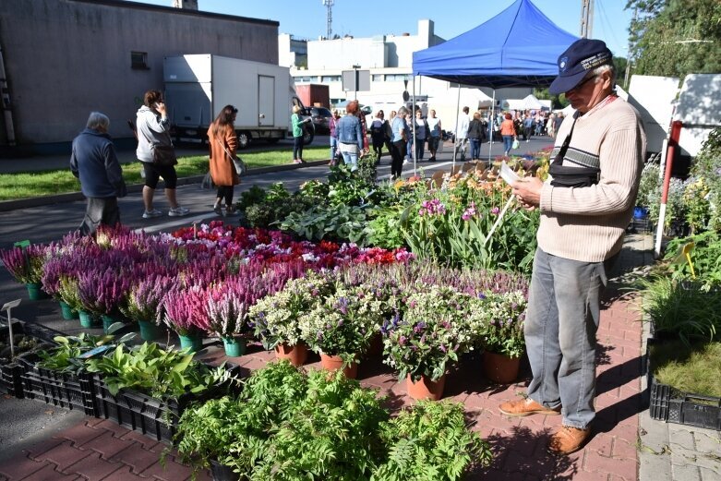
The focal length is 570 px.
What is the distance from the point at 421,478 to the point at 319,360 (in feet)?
6.77

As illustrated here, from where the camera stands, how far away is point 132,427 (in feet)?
10.4

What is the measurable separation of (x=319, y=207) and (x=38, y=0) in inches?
652

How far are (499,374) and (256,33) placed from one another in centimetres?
2618

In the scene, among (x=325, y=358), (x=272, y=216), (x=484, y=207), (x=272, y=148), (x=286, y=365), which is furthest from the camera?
(x=272, y=148)

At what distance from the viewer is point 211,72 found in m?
20.8

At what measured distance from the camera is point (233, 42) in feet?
85.0

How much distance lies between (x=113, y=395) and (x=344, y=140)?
9.42 metres

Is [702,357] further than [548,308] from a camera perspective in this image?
Yes

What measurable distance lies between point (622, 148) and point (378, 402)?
1.60 m

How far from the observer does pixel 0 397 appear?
3588 millimetres

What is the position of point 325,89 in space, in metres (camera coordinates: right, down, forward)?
(-2.56, -11.05, 41.53)

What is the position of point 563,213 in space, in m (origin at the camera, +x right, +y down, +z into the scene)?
(0.99, -0.13, 2.76)

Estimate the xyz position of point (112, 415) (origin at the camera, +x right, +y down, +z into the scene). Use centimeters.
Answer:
(-142, 101, 326)

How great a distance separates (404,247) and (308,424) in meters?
3.52

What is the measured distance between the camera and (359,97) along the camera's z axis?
58.9 m

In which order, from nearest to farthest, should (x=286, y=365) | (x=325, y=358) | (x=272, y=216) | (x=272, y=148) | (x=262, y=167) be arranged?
(x=286, y=365) → (x=325, y=358) → (x=272, y=216) → (x=262, y=167) → (x=272, y=148)

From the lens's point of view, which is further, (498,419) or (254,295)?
(254,295)

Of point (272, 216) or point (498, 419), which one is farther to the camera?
point (272, 216)

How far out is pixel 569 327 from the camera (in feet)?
9.42

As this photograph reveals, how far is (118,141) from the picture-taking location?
836 inches

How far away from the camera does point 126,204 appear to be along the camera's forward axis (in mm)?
10789

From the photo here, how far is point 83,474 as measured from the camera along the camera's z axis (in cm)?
283
